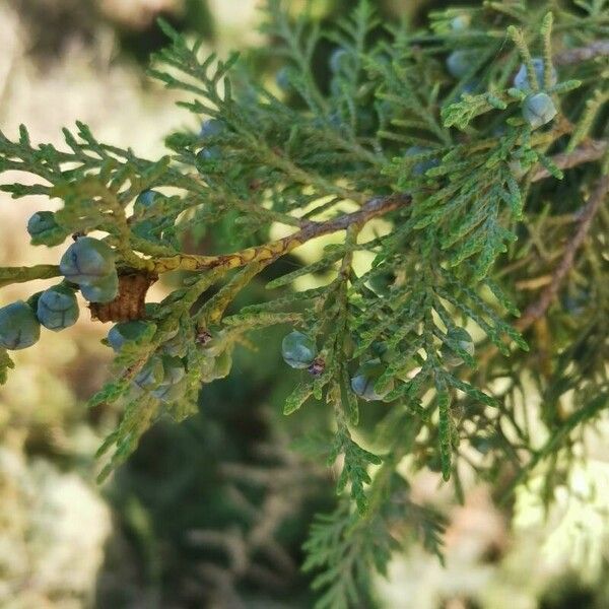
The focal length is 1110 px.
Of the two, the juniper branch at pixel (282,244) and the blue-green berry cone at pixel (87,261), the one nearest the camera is the blue-green berry cone.
